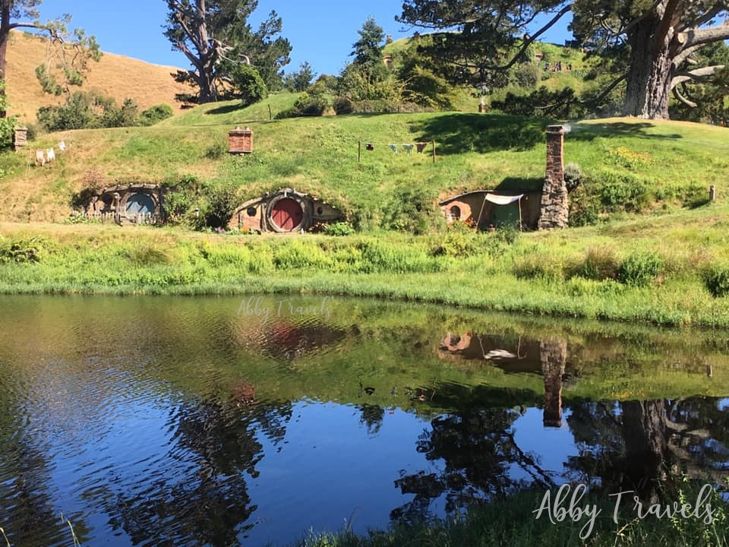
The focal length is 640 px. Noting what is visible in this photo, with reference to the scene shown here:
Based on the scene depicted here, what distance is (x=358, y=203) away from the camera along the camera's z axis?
35156 millimetres

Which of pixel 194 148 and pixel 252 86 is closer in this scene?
pixel 194 148

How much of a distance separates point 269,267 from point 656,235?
16.1 m

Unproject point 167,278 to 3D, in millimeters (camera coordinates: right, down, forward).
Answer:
(-7897, 198, 25641)

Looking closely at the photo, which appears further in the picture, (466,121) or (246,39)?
(246,39)

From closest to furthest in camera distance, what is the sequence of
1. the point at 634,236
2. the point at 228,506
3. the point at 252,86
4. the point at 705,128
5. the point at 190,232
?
the point at 228,506 < the point at 634,236 < the point at 190,232 < the point at 705,128 < the point at 252,86

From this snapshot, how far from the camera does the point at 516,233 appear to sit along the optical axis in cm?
2791

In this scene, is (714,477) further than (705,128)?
No

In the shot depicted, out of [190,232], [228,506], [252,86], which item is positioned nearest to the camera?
[228,506]

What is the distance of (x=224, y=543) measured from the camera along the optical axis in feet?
24.9

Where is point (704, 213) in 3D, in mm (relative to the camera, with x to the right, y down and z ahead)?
(14847, -2638, 27953)

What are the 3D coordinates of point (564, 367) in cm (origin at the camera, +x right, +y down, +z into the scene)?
(463, 217, 1480)

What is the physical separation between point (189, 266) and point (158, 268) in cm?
127

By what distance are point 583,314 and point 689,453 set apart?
33.4 feet

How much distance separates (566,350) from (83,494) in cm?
1172

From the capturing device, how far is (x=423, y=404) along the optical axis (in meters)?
12.5

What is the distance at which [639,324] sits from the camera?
61.1ft

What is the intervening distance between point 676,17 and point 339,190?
72.2 ft

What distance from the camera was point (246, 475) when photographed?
9.34m

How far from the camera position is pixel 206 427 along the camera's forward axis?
11102 mm

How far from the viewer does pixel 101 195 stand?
3925 centimetres

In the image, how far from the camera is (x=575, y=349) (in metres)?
16.3

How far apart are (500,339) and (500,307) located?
3.46 m
